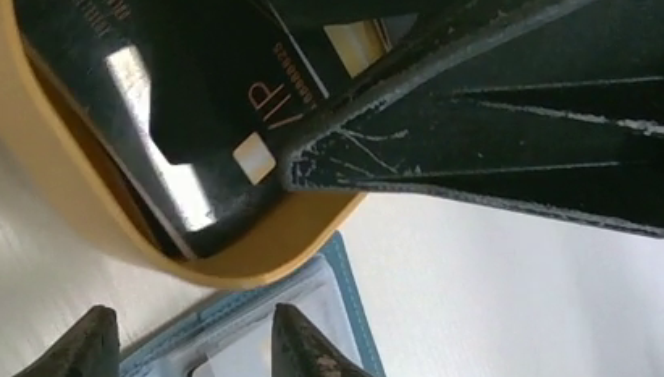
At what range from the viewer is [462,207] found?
0.279 metres

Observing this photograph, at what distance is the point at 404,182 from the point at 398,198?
0.107 meters

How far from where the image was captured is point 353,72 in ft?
0.640

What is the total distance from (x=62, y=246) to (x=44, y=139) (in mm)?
50

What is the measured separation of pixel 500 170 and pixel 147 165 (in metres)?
0.075

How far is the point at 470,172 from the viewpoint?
147mm

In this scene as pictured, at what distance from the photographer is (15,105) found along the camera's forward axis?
12.3cm

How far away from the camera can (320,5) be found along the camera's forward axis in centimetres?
18.1

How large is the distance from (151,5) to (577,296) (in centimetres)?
25.6

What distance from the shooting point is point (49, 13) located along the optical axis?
0.468 ft

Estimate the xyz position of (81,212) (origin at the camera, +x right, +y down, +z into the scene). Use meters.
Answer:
(-0.053, 0.005, 0.140)

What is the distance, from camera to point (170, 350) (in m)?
0.182

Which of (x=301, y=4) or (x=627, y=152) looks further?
(x=301, y=4)

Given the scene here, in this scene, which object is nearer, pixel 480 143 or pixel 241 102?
pixel 480 143

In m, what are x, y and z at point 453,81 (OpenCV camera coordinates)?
(0.021, -0.019, 0.131)

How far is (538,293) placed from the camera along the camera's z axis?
32.0cm

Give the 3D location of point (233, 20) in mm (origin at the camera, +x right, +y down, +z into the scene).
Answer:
(-24, -41, 171)

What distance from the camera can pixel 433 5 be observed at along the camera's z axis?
0.617 ft

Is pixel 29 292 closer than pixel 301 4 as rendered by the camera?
Yes

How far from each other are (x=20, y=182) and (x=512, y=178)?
0.109 m

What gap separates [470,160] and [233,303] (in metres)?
0.084
